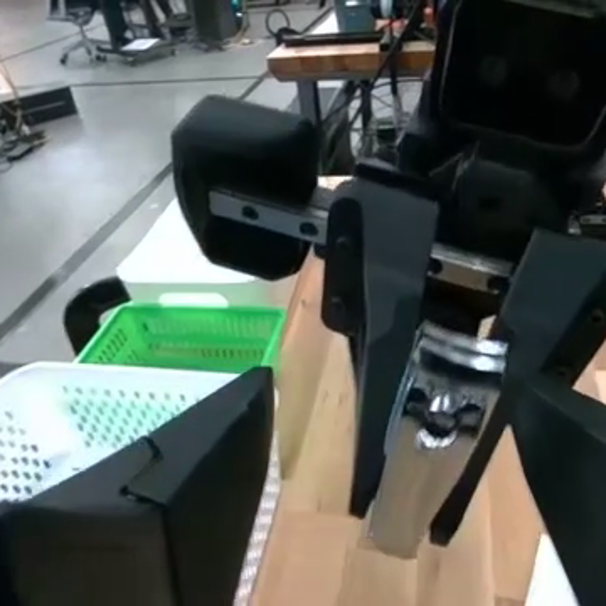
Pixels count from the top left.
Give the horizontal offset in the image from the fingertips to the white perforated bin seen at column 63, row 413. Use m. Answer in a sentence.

The sideways correction needed to align the end effector with the white perforated bin seen at column 63, row 413 is 0.21 m left.

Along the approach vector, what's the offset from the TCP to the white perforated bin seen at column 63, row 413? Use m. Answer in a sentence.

The remaining forward travel before the fingers are even with the white perforated bin seen at column 63, row 413 is 0.24 m.

